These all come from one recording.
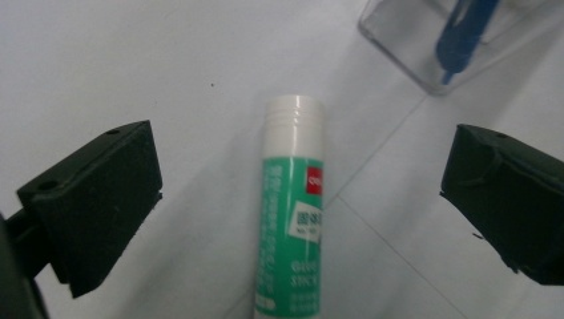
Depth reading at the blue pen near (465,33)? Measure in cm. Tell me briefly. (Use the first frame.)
Around 11.7 cm.
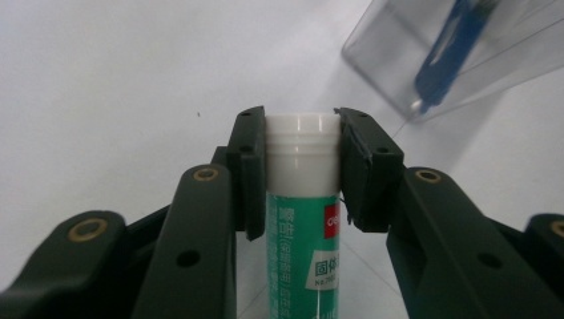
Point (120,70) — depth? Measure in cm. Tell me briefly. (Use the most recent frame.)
13.5 cm.
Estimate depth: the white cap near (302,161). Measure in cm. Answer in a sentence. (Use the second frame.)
Its depth is about 8.9 cm.
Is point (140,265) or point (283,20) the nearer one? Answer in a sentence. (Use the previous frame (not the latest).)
Point (140,265) is closer to the camera.
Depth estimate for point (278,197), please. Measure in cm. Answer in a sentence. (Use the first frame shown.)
That's 10.5 cm.
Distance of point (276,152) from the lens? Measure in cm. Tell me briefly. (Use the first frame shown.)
Approximately 10.9 cm.
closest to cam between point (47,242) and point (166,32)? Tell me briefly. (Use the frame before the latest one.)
Point (47,242), it seems.
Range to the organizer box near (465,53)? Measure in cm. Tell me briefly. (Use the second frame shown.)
Depth: 11.7 cm.
